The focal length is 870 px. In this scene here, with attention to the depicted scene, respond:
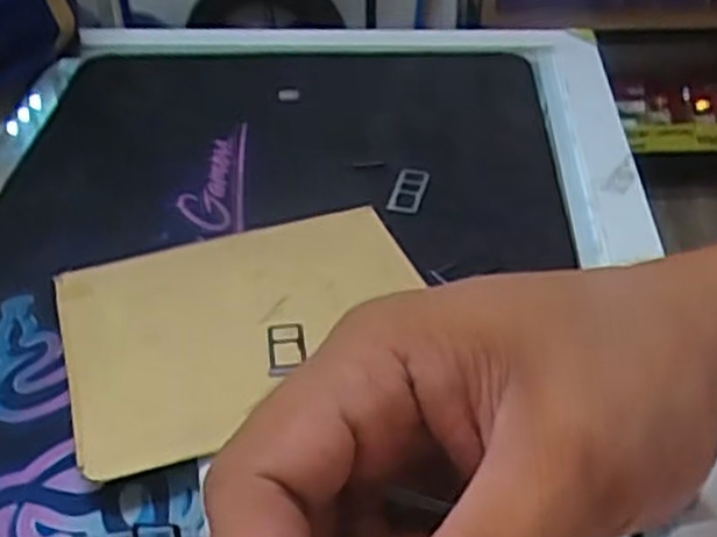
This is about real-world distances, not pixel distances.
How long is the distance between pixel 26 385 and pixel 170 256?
10.4 cm

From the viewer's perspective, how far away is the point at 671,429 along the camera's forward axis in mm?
176

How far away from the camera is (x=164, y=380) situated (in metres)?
0.351

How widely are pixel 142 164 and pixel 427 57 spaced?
0.252 meters

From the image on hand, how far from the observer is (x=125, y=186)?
0.485 meters

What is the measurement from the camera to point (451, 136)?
19.65 inches

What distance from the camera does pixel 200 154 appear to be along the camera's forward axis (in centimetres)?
51.3

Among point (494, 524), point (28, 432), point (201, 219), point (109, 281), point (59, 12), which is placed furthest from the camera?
point (59, 12)

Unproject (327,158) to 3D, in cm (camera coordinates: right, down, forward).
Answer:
(-1.8, -6.5, 51.7)

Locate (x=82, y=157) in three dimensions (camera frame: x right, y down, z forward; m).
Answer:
(-0.159, -0.064, 0.498)

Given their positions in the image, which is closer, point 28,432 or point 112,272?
point 28,432

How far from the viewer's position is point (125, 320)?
15.32 inches

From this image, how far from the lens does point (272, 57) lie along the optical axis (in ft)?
2.200

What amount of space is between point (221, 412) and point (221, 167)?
207 mm

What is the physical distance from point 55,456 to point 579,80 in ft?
1.490

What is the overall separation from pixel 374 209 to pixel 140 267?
0.404ft

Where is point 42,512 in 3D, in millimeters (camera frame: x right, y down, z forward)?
(-114, 88, 312)

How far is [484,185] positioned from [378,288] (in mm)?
111

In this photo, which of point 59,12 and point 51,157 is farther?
point 59,12

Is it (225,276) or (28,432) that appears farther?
(225,276)

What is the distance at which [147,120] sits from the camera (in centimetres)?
54.5

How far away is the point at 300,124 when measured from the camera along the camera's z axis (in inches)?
21.74

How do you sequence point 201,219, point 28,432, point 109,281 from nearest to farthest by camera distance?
point 28,432 → point 109,281 → point 201,219
